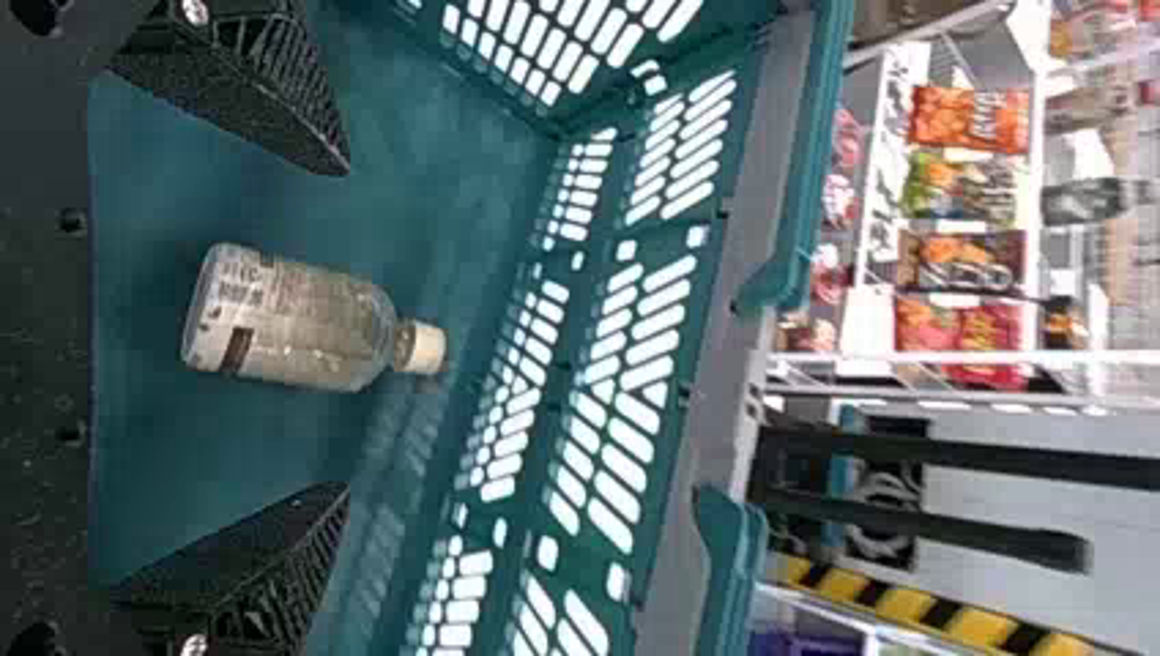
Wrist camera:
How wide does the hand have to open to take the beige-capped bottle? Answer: About 0.061m
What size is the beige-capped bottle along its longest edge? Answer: About 0.139m
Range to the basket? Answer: About 0.306m
